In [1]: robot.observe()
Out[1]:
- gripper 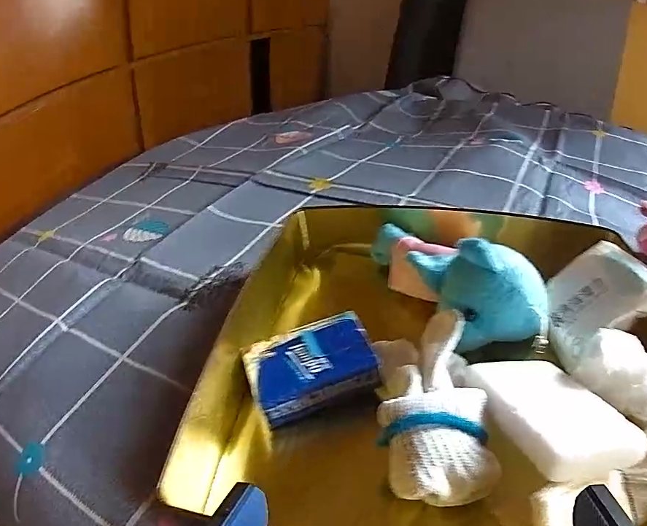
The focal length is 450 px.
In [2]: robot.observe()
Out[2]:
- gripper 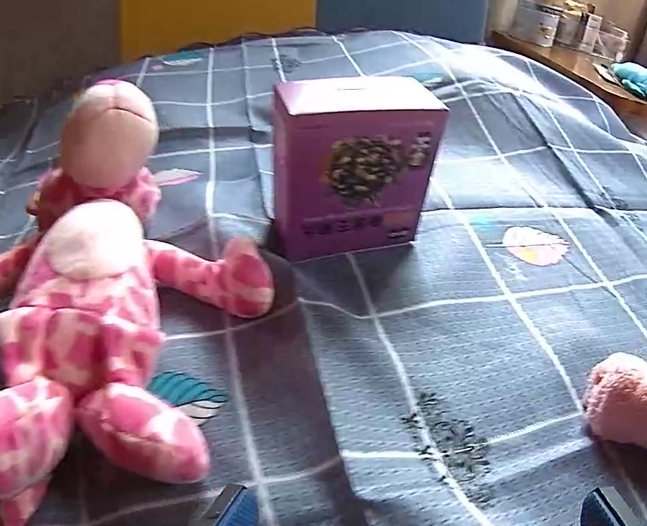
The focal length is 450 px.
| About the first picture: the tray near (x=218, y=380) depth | 235 mm |
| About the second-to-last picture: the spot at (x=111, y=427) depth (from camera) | 257 mm |
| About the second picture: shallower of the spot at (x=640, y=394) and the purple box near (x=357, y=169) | the spot at (x=640, y=394) |
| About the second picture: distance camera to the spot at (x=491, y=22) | 1129 mm |
